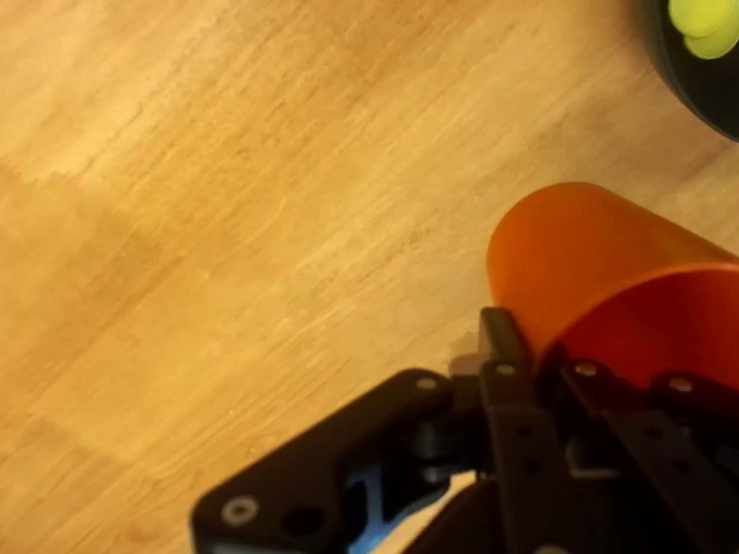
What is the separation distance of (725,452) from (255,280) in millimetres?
268

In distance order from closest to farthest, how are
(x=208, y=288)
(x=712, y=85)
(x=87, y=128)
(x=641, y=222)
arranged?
(x=641, y=222), (x=712, y=85), (x=87, y=128), (x=208, y=288)

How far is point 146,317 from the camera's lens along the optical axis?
34.3cm

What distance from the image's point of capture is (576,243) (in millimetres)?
151

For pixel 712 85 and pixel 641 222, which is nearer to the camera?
pixel 641 222

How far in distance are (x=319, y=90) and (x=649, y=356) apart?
0.645ft

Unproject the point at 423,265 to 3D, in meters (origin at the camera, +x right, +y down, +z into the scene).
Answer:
(0.033, -0.007, 0.336)

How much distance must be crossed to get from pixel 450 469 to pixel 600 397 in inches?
1.42

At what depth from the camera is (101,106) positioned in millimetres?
285

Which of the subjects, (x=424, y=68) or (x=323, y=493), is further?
(x=424, y=68)

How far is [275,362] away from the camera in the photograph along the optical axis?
0.364 metres

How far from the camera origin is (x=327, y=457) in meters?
0.098

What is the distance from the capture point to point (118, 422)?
379 millimetres

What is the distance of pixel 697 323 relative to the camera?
0.574 feet

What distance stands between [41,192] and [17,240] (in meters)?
0.033

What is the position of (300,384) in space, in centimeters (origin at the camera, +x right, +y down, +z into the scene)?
(-4.5, 7.0, 37.3)

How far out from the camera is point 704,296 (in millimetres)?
171

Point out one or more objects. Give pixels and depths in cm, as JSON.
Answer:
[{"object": "cup", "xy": [590, 238], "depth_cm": 15.0}]
